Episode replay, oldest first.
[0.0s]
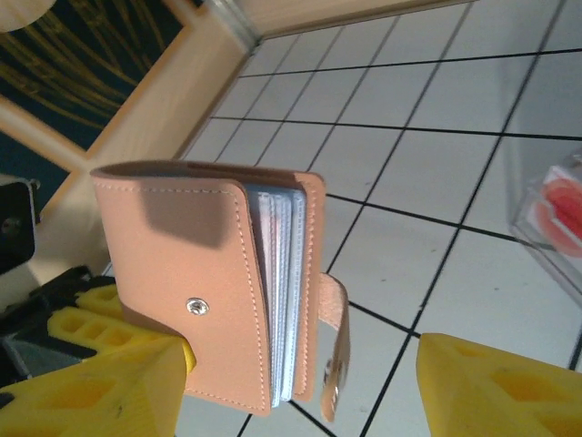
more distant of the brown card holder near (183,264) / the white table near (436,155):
The white table.
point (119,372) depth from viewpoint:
7.2 centimeters.
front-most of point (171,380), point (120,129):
Point (171,380).
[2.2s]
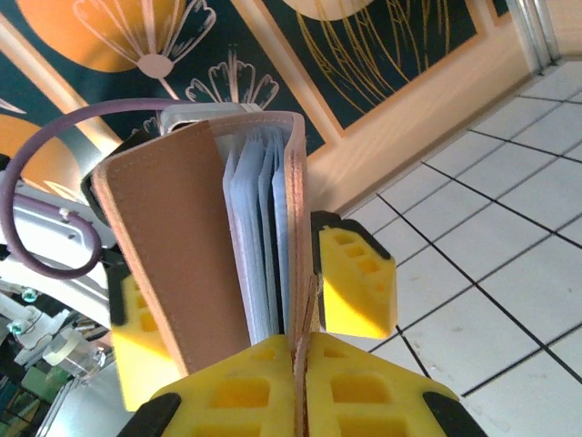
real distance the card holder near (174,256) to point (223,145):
4.6 centimeters.
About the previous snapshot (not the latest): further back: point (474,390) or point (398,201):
Point (398,201).
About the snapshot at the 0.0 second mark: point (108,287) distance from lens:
18.4 centimeters.
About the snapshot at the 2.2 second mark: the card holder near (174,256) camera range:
11.7 centimeters.
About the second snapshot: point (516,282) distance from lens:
37.4 centimeters.
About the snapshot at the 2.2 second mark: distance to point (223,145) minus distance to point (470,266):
-28.9 centimeters.
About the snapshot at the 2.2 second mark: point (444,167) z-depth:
60.9 centimeters.
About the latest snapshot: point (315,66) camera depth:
65.8 centimeters.
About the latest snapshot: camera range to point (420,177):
63.2 centimeters.
